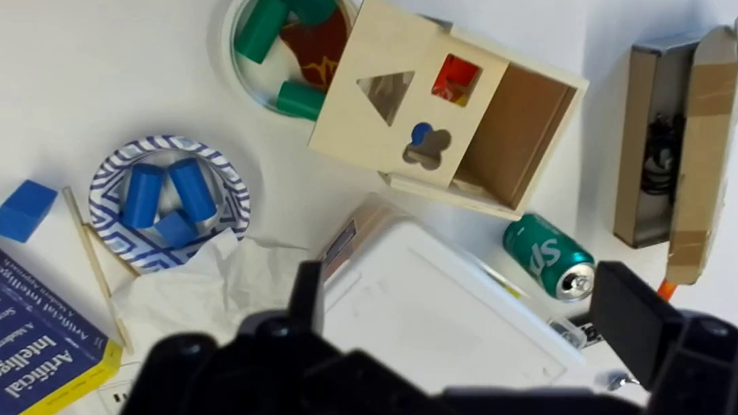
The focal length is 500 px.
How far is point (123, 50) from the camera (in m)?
0.45
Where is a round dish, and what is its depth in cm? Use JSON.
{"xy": [139, 247], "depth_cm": 51.3}
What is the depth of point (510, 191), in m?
0.48
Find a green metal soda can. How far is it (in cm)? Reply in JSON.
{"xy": [547, 253], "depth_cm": 57.1}
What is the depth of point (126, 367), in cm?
60.4
